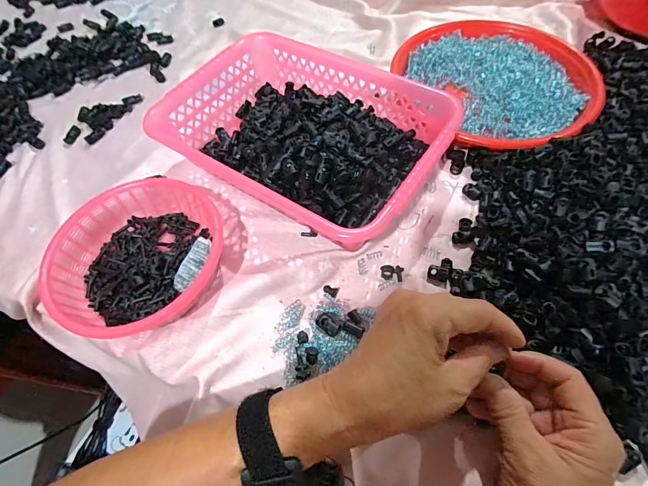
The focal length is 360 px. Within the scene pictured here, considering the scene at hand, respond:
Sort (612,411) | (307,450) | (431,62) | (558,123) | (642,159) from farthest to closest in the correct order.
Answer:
(431,62) > (558,123) > (642,159) > (612,411) > (307,450)

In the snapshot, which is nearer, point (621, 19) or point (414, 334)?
point (414, 334)

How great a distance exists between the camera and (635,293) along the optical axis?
0.965ft

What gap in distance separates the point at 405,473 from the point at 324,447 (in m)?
0.107

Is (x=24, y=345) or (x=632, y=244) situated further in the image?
(x=24, y=345)

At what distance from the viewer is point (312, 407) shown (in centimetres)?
21.3

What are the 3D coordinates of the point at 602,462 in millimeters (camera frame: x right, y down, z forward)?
(167, 132, 217)

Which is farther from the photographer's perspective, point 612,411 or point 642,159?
point 642,159

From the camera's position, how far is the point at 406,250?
0.379 metres

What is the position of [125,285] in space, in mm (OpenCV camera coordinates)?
(-202, 44, 368)

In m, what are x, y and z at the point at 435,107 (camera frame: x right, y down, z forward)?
(0.124, -0.150, 0.401)

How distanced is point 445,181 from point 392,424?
296mm

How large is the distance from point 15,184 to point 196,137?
0.811ft

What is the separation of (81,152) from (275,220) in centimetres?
30.4

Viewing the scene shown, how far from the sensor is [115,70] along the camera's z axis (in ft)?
1.933

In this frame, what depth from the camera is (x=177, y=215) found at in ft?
1.356

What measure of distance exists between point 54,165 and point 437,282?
505 mm

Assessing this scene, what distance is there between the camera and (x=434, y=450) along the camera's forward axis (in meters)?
0.281

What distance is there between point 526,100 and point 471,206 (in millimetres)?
165

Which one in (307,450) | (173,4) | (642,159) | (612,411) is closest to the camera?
(307,450)

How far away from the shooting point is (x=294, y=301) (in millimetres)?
362

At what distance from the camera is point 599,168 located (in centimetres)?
35.3

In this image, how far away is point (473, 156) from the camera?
1.386ft
